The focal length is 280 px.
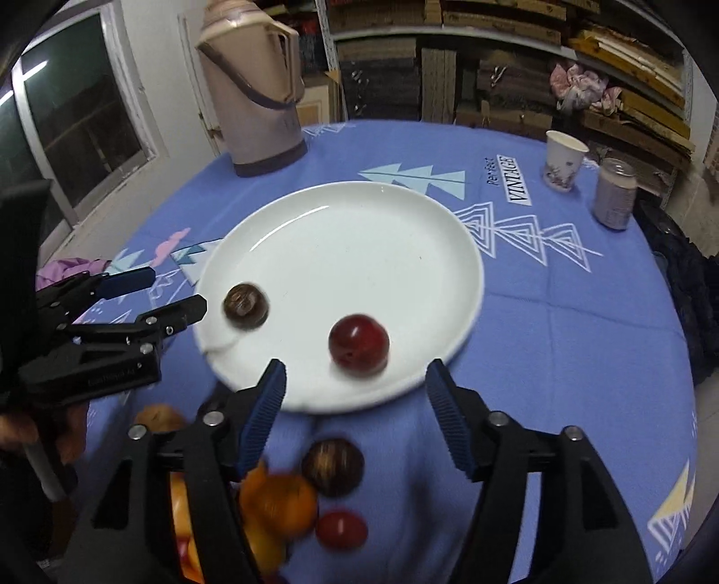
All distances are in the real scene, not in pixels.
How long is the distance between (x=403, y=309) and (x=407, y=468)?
0.124m

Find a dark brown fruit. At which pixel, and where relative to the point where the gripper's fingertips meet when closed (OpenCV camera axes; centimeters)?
(246, 306), offset (-9.1, -2.8, 8.8)

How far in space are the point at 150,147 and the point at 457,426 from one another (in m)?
1.634

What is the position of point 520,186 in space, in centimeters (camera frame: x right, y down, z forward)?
(24.4, -16.2, 33.3)

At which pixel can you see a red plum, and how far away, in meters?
(358, 344), 0.167 meters

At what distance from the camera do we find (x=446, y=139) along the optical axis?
0.457m

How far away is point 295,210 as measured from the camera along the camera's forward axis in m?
0.309

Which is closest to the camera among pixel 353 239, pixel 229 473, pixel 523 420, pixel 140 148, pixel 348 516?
pixel 229 473

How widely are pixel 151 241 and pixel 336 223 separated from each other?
34.3 centimetres

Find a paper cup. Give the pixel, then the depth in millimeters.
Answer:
(564, 162), 282 millimeters

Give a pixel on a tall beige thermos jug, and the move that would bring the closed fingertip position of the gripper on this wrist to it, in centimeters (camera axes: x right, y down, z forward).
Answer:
(256,90), offset (-15.7, -36.1, 19.7)

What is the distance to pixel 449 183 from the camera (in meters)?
0.353

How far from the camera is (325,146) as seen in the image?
49.3cm

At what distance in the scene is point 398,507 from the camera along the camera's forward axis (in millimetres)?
134

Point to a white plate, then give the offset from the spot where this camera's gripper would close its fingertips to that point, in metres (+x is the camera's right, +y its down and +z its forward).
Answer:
(360,234), offset (0.004, -0.102, 0.159)

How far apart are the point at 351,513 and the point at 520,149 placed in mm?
610

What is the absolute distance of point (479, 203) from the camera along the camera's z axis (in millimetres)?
315

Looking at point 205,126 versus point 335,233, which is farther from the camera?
point 205,126

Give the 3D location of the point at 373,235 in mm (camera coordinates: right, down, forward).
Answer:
(19, -63, 285)

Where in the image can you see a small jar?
(616,193)

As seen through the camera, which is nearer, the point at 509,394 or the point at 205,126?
the point at 509,394

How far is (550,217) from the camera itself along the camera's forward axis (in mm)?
283

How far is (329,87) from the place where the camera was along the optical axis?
1047 mm
